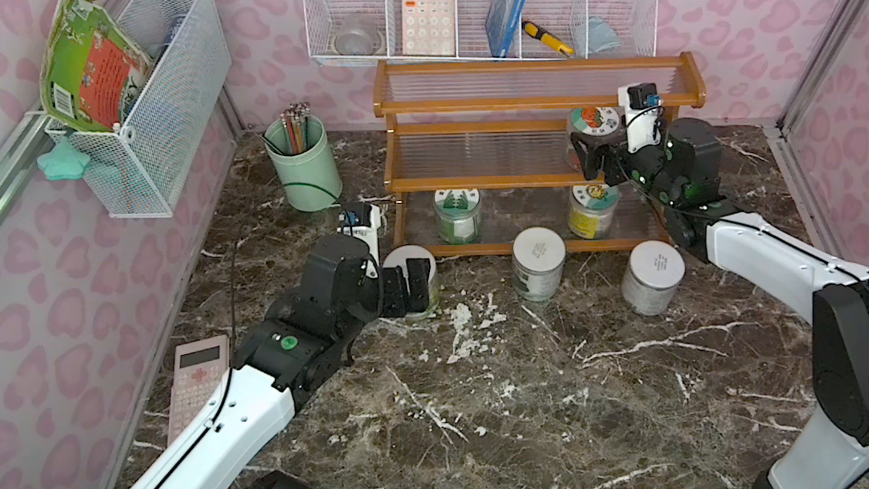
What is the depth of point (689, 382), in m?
0.883
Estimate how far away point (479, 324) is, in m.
0.950
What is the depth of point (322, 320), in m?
0.590
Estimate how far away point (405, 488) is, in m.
0.796
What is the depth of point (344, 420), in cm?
85.1
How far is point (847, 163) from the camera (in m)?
1.091
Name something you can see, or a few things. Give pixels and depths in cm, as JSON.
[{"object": "blue book", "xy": [505, 7], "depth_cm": 90.5}, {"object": "mint star hook", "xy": [65, 162], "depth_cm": 63.7}, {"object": "glass bowl in basket", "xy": [350, 41], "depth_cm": 98.0}, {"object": "white mesh side basket", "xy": [136, 168], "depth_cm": 74.0}, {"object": "green snack packet", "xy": [92, 66], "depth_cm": 75.2}, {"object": "bottom left green-lid jar", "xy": [457, 210], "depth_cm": 97.3}]
